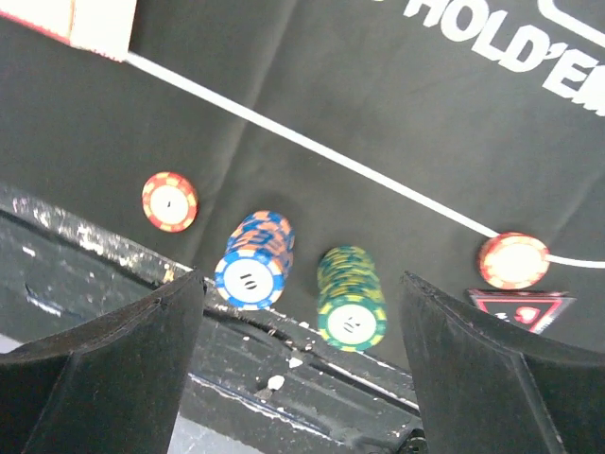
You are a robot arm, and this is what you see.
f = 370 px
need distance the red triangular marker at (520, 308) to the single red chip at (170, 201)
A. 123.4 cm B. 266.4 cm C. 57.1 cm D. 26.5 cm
D
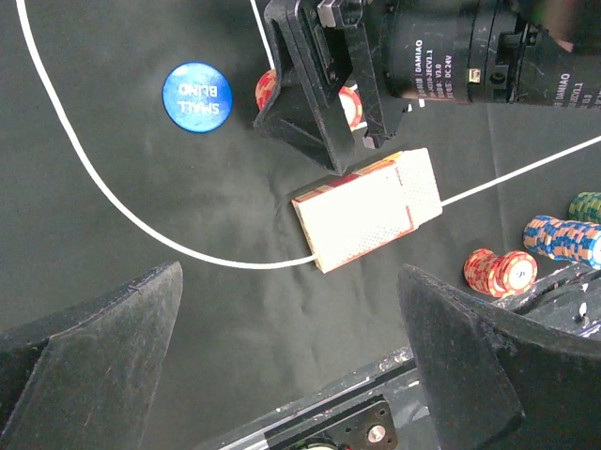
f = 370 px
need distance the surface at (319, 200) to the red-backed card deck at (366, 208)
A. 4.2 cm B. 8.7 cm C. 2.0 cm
A
